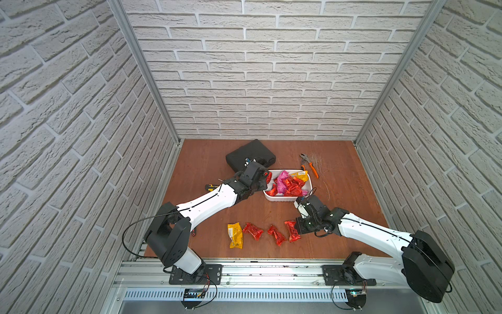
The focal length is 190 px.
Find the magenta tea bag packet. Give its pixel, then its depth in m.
(283, 174), 0.981 m
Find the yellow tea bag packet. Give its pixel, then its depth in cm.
(235, 231), 81.2 cm
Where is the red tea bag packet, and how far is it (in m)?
(256, 233), 0.827 m
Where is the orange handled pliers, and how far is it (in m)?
(304, 158), 1.136 m
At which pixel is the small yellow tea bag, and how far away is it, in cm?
(302, 175), 97.0 cm
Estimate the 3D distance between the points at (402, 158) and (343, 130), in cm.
39.3
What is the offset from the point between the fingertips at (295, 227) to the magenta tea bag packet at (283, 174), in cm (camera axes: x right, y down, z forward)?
-3.4, -22.5, 13.1
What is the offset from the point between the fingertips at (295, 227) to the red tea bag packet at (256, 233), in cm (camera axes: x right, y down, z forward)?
-17.3, 1.7, -2.3
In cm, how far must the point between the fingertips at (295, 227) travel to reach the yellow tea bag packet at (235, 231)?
26.6
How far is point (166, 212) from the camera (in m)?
0.454
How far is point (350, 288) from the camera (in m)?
0.745
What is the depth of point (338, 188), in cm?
101.9
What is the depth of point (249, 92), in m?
1.013
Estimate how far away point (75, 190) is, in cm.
56.6
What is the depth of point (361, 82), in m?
0.964
